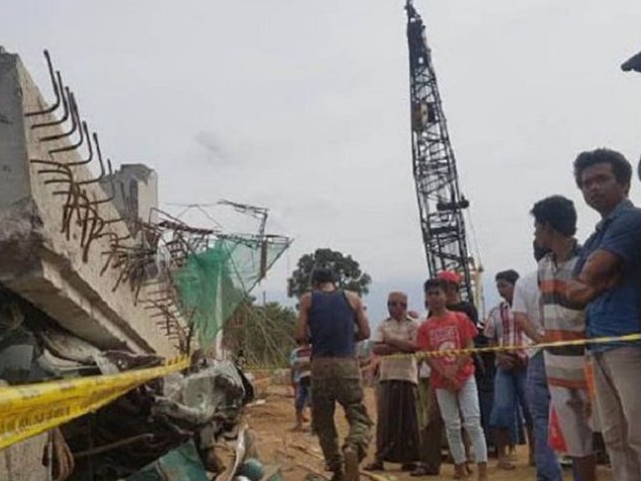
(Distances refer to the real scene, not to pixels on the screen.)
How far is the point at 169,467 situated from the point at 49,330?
4.09 feet

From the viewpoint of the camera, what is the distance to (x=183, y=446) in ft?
15.7

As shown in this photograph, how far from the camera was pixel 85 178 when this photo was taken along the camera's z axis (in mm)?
3903

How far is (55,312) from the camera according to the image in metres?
3.78

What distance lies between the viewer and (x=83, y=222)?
3.72 meters

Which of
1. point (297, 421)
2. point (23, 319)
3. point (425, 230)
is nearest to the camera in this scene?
point (23, 319)

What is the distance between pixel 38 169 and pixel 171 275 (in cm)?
373

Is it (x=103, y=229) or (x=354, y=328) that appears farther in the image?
(x=354, y=328)

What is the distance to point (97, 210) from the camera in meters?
3.92

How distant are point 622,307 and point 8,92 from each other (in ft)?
7.86

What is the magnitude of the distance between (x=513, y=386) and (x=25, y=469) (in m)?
4.25

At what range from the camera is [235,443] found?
256 inches

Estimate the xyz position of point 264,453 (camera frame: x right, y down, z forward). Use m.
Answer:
(-0.58, 2.20, 8.58)

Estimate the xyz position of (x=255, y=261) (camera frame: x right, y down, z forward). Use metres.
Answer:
(-0.82, 0.26, 10.51)

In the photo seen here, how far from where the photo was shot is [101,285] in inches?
162

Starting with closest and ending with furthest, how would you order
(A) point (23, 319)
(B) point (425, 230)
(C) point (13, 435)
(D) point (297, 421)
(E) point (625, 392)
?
1. (C) point (13, 435)
2. (E) point (625, 392)
3. (A) point (23, 319)
4. (D) point (297, 421)
5. (B) point (425, 230)

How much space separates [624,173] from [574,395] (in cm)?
110

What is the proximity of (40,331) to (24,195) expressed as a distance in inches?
37.3

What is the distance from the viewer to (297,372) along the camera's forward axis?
428 inches

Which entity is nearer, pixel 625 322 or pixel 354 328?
pixel 625 322

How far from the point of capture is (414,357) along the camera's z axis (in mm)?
6694

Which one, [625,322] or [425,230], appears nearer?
[625,322]

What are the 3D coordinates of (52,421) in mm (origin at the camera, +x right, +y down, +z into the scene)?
(-633, 427, 1958)
